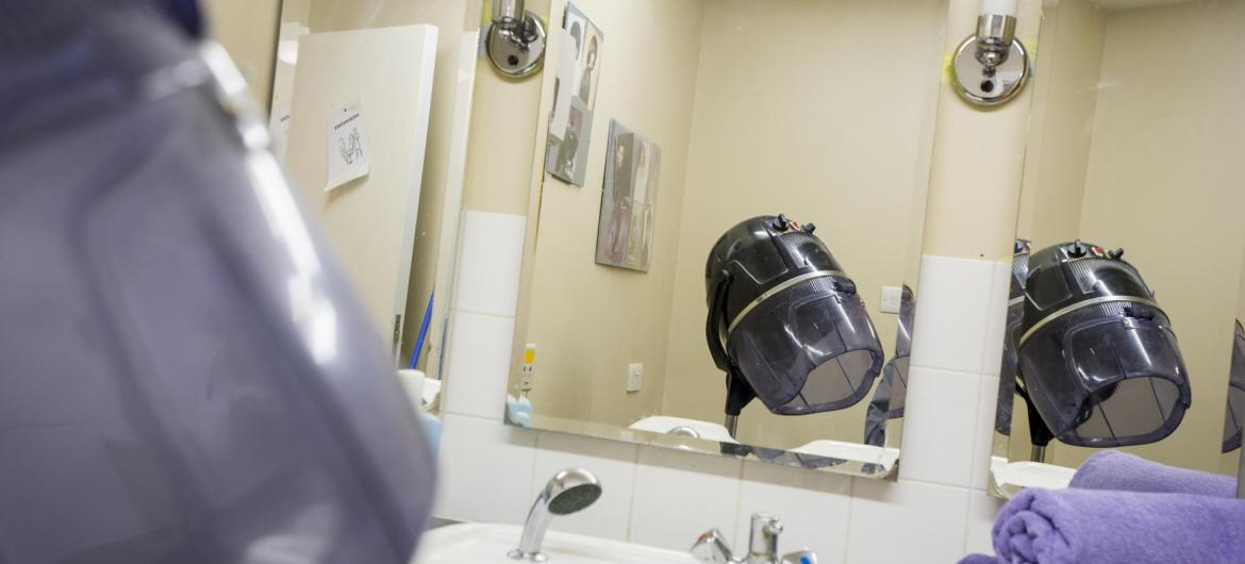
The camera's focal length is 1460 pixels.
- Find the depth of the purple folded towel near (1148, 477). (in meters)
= 2.375
